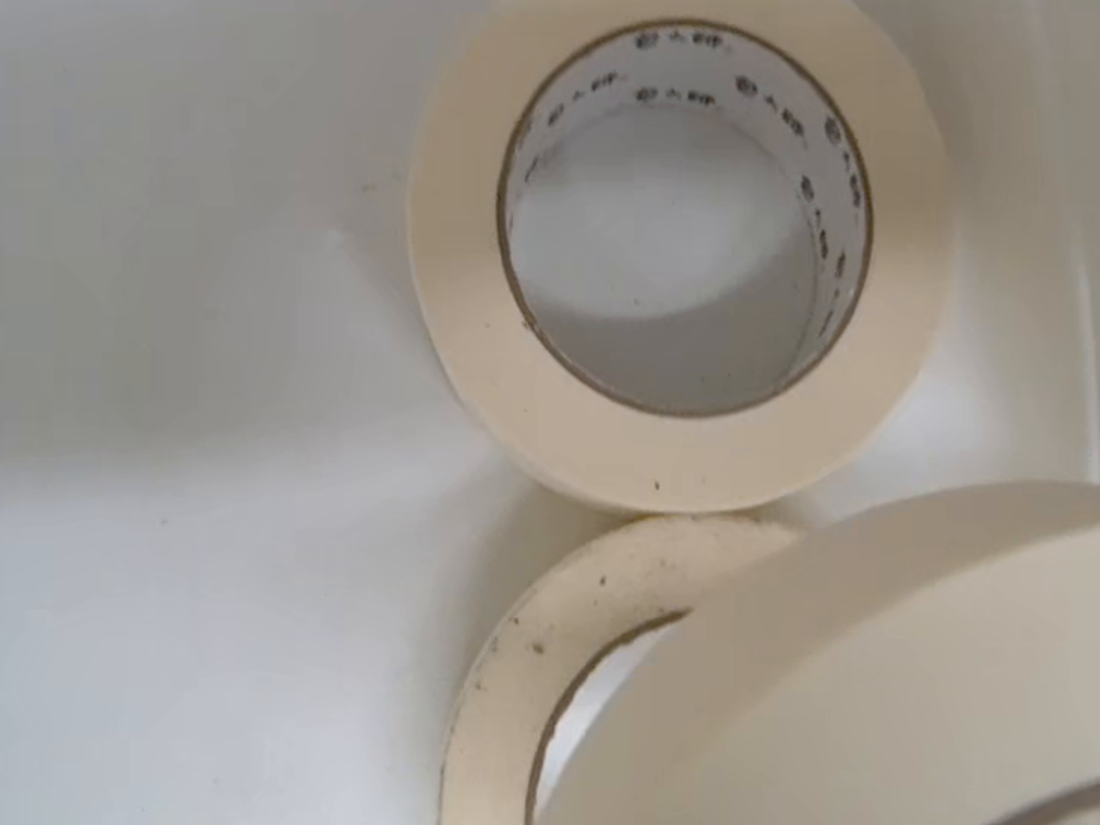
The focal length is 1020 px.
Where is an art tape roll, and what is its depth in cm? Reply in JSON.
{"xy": [699, 24], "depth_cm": 21.8}
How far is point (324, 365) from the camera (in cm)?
24.2
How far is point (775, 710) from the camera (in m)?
0.073
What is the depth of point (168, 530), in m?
0.236
